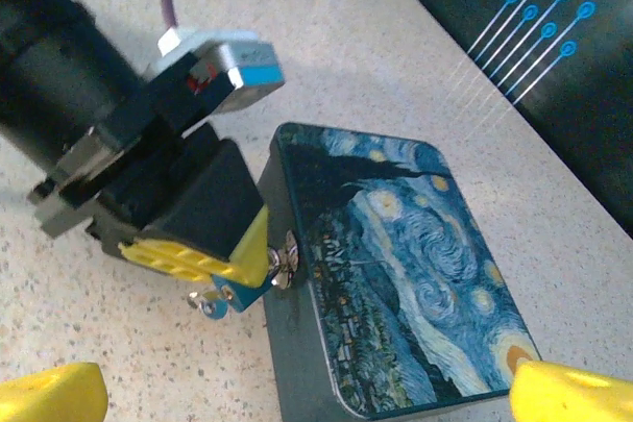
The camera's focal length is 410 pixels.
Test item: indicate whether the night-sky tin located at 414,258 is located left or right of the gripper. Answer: right
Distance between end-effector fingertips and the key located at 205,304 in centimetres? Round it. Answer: 11 cm
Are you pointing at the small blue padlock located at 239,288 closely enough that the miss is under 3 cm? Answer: no
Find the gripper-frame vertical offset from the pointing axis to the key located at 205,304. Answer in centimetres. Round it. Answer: down 4 cm
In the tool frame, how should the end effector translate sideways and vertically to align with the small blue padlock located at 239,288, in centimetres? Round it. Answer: left 3 cm, down 4 cm
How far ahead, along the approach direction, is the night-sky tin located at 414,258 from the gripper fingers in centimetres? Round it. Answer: 13 cm
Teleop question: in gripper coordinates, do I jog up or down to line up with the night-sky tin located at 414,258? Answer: down
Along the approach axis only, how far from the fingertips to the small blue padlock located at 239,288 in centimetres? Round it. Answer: 10 cm
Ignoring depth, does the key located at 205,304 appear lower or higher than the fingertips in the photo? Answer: higher
